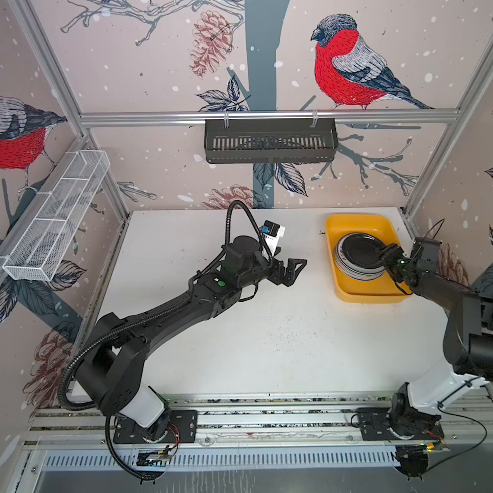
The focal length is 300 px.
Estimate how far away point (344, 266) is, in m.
0.989
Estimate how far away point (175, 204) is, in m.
1.238
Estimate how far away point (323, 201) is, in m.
1.234
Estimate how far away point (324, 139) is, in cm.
95.2
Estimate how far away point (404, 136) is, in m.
1.025
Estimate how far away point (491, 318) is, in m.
0.520
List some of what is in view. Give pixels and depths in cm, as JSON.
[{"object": "black hanging wire basket", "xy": [292, 143], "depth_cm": 106.9}]
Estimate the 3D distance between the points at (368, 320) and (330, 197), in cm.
51.2
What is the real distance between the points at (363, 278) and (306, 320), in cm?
24.3
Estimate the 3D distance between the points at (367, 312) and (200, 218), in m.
0.727
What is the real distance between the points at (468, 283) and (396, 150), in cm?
50.0
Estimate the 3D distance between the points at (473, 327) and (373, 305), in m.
0.488
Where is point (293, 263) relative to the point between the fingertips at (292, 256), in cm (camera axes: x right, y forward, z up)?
-1.3, -10.1, -1.1
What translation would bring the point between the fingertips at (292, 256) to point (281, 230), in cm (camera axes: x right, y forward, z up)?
-3.9, -8.5, 6.7
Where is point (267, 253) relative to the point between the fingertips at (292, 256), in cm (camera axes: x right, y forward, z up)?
-7.3, -12.0, 1.4
